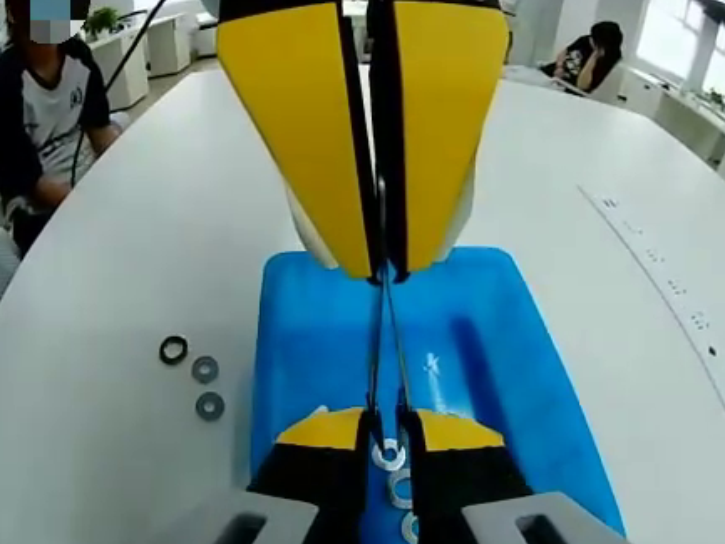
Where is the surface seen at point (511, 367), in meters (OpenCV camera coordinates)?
(0.069, 0.046, 0.152)

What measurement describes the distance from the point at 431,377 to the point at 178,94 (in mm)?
596

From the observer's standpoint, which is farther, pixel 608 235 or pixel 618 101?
pixel 618 101

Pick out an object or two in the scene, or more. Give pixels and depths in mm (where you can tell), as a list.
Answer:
- thin metal tweezers (374, 359)
- washer (390, 452)
- container (501, 343): 162 mm
- seated person (42, 111)

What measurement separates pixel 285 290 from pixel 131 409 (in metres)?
0.112

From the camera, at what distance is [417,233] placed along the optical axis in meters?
0.057

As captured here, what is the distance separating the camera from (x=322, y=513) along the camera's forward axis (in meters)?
0.060

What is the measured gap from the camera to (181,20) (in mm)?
2938

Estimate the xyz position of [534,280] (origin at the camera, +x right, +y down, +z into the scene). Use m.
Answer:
(0.123, 0.007, 0.232)

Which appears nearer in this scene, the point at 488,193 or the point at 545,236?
the point at 545,236

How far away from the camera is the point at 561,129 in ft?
1.525

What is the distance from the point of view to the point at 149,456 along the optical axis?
136 millimetres

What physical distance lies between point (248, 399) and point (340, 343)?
58 millimetres

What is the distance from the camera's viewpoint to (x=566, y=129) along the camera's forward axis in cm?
47.1

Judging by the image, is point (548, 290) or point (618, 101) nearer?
point (548, 290)

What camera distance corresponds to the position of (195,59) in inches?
141.73

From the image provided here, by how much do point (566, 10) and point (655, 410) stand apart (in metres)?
4.536

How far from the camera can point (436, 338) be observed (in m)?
0.193
